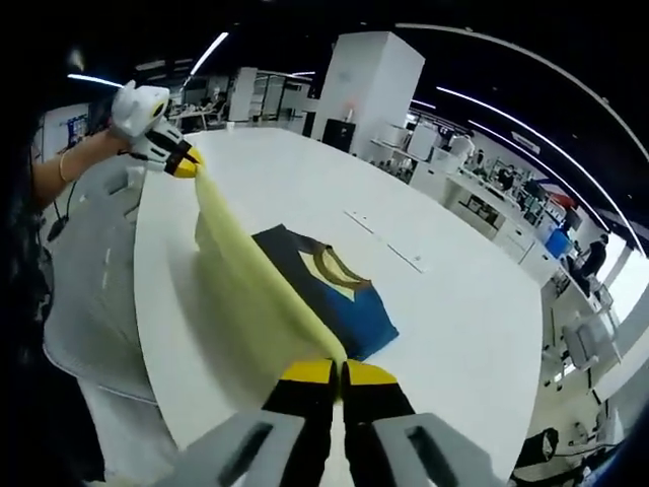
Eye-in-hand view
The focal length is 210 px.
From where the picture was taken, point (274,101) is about 479.4 centimetres away.
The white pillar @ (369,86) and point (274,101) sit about 397.8 centimetres from each other.
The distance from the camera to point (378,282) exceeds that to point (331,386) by 33.4 centimetres.
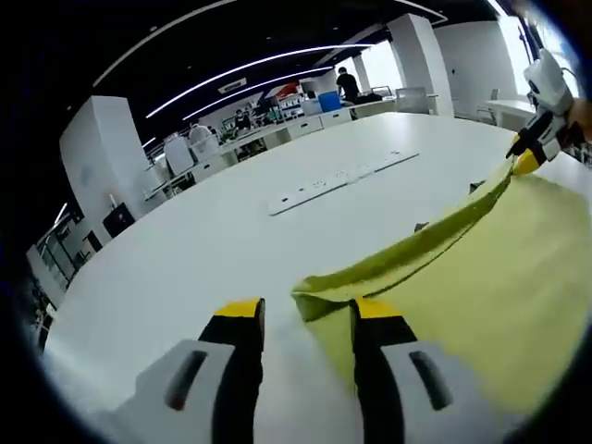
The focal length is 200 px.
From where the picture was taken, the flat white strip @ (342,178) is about 31.1 centimetres away.
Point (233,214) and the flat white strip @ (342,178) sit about 20.2 centimetres from each other.
